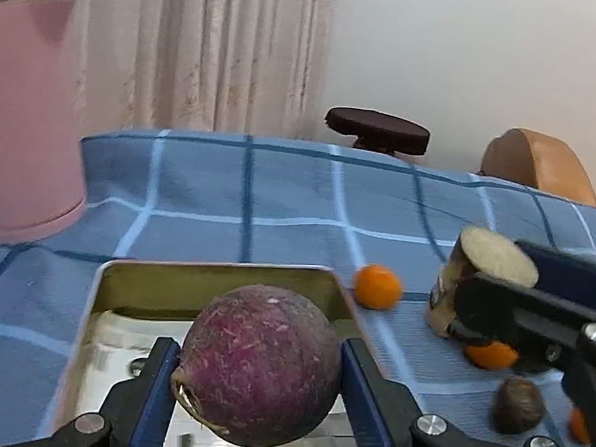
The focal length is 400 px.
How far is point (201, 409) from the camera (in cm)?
9.9
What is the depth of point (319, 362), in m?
0.101
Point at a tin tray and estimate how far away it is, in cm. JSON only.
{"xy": [214, 275], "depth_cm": 25.3}
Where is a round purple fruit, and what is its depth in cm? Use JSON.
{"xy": [263, 374], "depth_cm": 9.6}
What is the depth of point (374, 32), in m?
2.282
